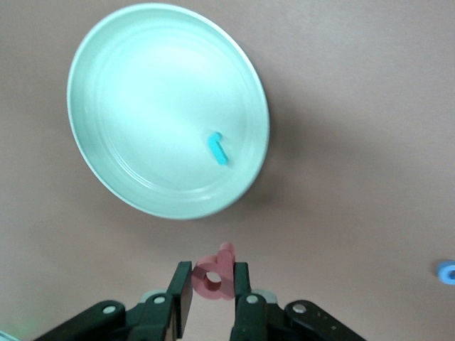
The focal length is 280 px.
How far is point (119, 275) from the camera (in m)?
0.378
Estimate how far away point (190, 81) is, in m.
0.258
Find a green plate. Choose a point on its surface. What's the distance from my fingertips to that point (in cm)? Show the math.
Where the fingertips would meet: at (212, 277), depth ≈ 16.4 cm
Green plate: at (168, 110), depth ≈ 27.3 cm
Forward = object depth - fingertip depth = 27.3 - 16.4 = 10.9 cm
Right of the fingertips ≈ -5.1 cm
Down from the fingertips ≈ -12.5 cm
Straight-line distance = √(forward² + right² + down²) = √(10.9² + (-5.1)² + (-12.5)²) = 17.4 cm
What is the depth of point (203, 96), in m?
0.260
